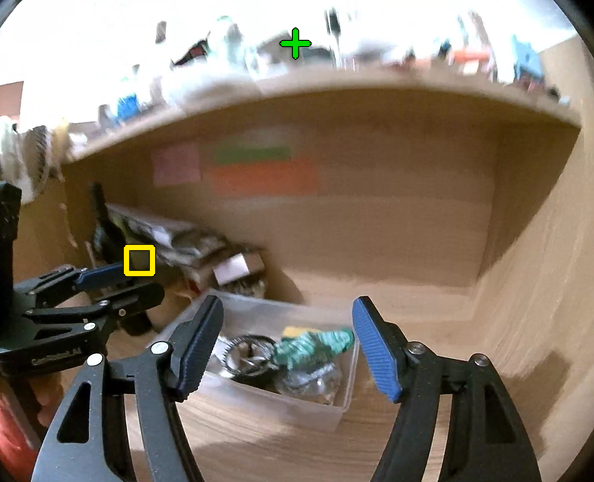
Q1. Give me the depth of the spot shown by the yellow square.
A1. 387 mm

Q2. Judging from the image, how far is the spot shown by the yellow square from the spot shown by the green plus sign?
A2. 435 mm

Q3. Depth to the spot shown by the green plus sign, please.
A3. 144 mm

